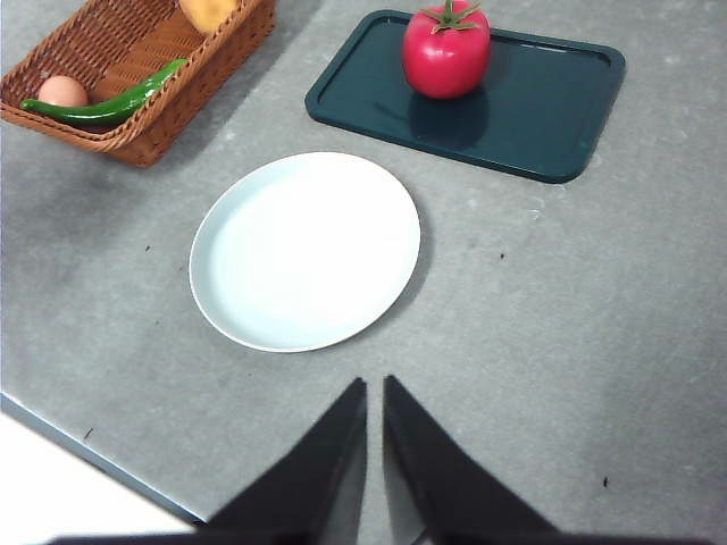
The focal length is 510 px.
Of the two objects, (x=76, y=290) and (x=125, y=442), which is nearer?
(x=125, y=442)

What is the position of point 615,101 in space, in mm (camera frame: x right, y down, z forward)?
(210, -147, 447)

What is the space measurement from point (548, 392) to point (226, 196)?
29.8cm

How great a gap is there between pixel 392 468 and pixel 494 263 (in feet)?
0.980

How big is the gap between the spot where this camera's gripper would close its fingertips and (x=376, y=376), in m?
0.238

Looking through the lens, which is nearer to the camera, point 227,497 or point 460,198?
point 227,497

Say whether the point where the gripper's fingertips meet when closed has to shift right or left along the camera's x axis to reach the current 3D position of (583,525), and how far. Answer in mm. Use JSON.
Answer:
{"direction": "right", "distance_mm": 119}

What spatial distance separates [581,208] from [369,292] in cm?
17.7

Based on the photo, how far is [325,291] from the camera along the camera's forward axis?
15.43 inches

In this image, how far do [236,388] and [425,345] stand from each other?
139mm

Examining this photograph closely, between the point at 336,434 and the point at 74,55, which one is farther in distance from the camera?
the point at 74,55

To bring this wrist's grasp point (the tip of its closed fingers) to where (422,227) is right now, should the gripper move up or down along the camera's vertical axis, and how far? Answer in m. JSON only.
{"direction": "up", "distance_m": 0.065}

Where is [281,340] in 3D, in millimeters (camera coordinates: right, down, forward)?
(-67, 50, 372)

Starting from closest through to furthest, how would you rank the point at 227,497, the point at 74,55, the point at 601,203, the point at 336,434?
1. the point at 336,434
2. the point at 227,497
3. the point at 601,203
4. the point at 74,55

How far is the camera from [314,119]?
497 mm

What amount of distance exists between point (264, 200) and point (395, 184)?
0.386 ft

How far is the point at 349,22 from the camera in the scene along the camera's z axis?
0.564 meters

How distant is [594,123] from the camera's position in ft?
1.412

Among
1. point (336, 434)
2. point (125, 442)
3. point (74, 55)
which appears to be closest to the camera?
point (336, 434)

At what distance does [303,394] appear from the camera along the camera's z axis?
0.358 metres

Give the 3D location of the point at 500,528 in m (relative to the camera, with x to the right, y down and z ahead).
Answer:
(0.016, 0.033, 0.066)

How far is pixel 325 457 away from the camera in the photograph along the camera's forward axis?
0.278 ft

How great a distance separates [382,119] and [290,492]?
1.432 ft

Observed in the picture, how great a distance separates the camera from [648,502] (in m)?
0.293

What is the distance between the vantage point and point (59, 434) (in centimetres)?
37.5

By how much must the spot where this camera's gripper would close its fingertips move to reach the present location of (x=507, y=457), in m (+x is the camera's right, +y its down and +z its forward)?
(0.082, 0.086, 0.195)

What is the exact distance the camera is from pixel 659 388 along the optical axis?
12.74 inches
